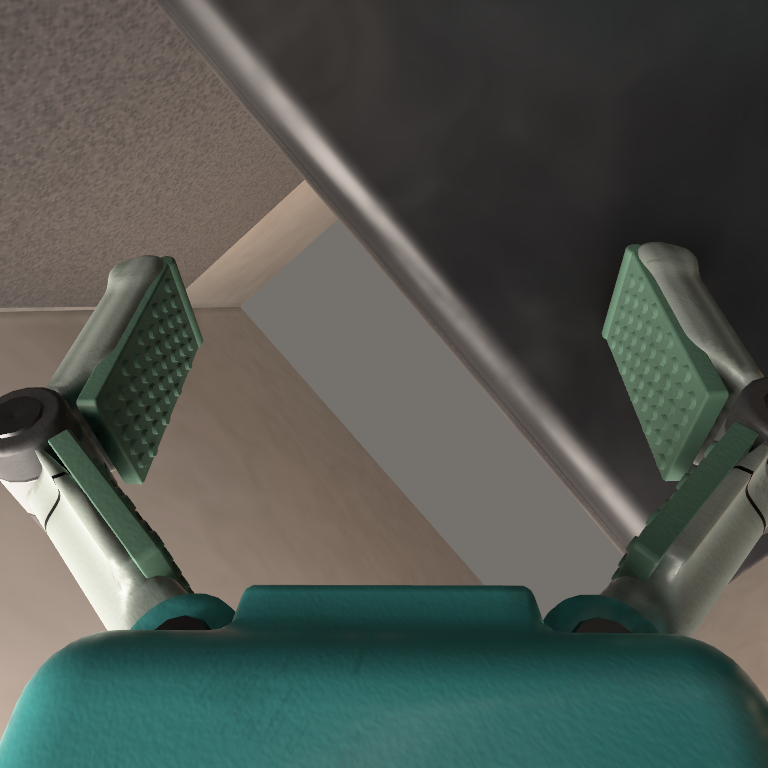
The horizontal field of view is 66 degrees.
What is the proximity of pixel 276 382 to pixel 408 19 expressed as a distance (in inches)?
221.33

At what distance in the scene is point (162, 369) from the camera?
0.123 metres

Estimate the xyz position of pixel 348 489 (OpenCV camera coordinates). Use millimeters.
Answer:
(-312, 927, 5169)

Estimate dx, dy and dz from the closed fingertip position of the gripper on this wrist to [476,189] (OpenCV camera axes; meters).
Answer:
(0.018, -0.025, 0.002)

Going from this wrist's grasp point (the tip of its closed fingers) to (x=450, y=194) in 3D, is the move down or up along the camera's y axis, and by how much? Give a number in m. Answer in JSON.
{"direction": "up", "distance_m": 0.024}

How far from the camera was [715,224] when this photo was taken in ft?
0.447

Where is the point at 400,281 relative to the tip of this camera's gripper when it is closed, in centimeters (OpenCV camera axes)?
(0.1, -0.5, 1.2)

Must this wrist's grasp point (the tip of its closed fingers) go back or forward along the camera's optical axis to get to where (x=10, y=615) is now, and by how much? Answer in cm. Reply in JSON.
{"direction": "forward", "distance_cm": 155.6}

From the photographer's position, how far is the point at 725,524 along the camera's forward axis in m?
0.082

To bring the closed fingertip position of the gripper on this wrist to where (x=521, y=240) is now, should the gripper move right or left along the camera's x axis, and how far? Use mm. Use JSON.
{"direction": "right", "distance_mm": 29}

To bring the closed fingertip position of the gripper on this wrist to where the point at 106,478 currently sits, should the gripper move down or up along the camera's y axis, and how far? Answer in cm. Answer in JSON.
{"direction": "down", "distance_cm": 3.5}

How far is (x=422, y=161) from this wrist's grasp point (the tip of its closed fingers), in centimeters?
3.2

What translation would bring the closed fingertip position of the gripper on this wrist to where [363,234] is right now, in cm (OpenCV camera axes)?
(-0.8, -1.6, 1.0)

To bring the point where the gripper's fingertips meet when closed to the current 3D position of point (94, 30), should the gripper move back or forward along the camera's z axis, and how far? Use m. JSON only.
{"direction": "forward", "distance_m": 1.399}

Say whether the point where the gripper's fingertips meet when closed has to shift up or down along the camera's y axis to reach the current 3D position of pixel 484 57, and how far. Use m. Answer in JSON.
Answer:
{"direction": "up", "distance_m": 0.053}

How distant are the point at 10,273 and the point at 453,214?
8.431 feet

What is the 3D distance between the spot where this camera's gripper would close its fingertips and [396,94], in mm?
46

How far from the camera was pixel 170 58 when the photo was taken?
185.3 cm

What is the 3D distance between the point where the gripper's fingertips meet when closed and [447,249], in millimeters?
17

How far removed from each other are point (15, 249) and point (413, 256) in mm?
2434
